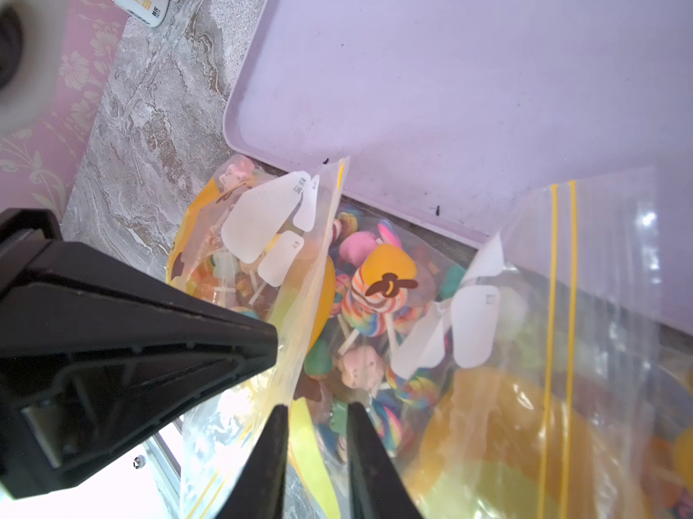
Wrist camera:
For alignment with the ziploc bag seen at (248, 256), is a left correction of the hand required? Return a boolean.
True
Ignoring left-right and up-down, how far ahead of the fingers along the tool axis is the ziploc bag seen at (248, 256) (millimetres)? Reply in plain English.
76 mm more.
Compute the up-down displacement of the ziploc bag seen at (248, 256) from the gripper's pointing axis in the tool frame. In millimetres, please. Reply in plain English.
The ziploc bag seen at (248, 256) is 17 mm up.
